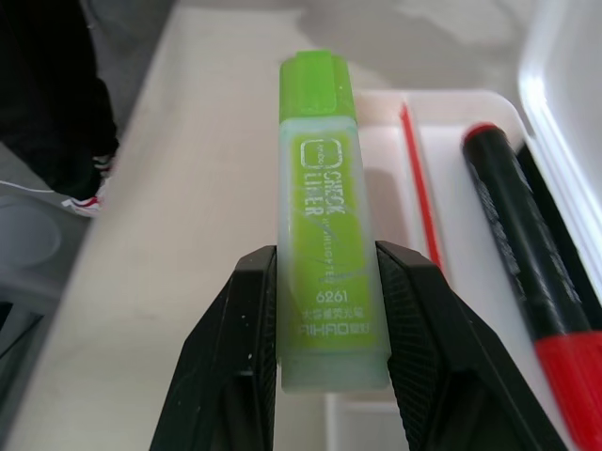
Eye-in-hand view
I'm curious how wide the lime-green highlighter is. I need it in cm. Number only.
2

